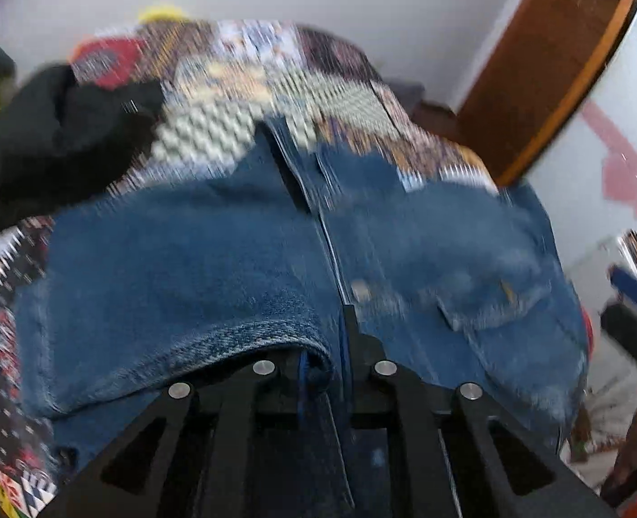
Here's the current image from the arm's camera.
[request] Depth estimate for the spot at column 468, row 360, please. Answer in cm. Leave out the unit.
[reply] 17.0
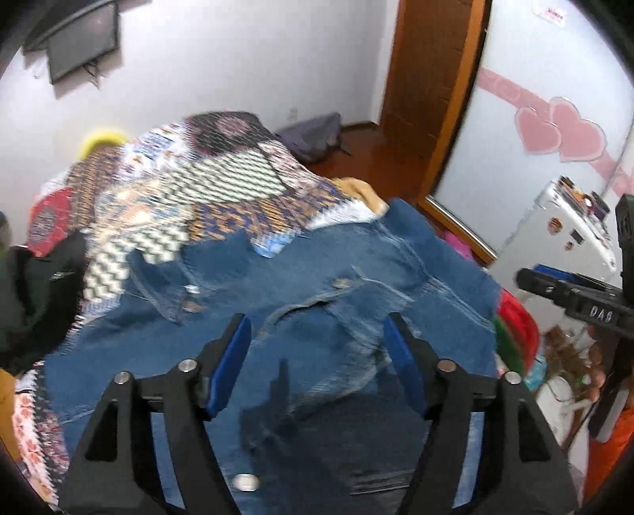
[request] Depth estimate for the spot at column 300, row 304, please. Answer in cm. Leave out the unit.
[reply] 24.4
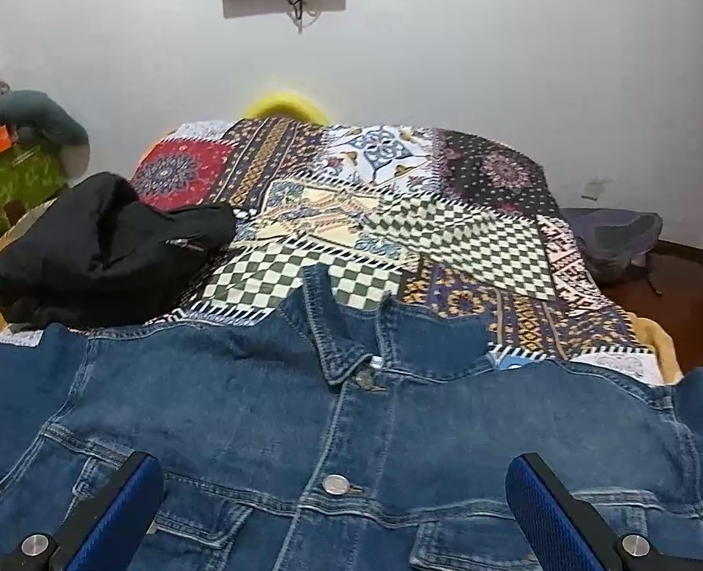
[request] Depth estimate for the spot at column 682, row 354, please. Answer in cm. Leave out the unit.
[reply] 109.5
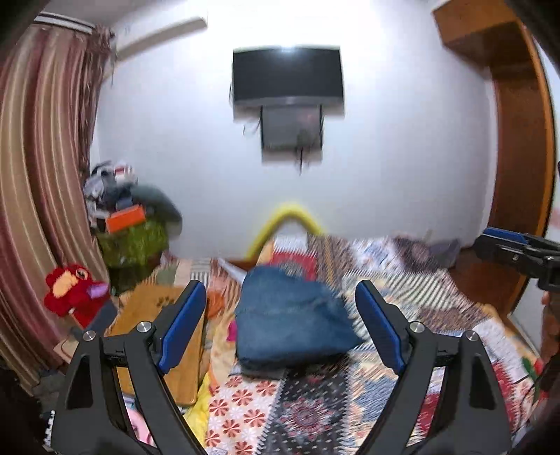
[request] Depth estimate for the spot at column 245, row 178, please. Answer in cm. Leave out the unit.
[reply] 146.2
